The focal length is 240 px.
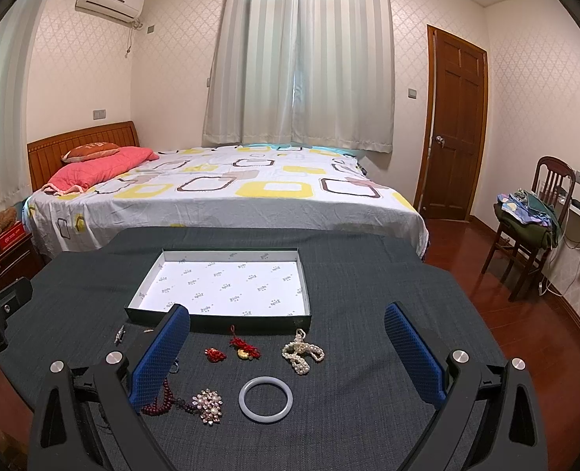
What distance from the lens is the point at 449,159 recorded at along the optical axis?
6.256 feet

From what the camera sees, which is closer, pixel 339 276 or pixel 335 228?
pixel 339 276

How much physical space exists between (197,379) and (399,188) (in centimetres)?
228.7

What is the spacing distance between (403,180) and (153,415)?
238.3cm

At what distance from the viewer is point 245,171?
109.8cm

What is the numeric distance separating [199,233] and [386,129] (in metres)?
1.835

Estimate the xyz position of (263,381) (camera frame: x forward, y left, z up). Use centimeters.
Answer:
(27.8, 3.5, -19.5)

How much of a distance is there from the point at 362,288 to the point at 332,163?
3.635ft

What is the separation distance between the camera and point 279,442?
0.201 m

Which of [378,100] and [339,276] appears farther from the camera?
[378,100]

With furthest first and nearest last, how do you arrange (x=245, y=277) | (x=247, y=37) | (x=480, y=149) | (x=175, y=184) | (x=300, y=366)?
1. (x=480, y=149)
2. (x=247, y=37)
3. (x=175, y=184)
4. (x=245, y=277)
5. (x=300, y=366)

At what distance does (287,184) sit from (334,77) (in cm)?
139.9

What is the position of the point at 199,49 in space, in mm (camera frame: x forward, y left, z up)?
(1597, 814, 1709)

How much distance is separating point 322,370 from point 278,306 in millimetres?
149

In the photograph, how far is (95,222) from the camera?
75.7 cm

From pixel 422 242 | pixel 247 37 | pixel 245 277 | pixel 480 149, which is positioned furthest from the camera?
pixel 480 149

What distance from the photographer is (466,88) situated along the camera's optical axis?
1565 millimetres

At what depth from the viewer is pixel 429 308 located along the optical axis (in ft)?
1.338

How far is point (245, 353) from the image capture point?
1.044ft

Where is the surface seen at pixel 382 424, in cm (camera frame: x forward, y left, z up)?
(21.5, -11.7, -23.6)

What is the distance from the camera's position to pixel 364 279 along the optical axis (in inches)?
19.78

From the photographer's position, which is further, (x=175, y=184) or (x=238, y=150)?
(x=238, y=150)

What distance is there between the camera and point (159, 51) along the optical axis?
1.556 m
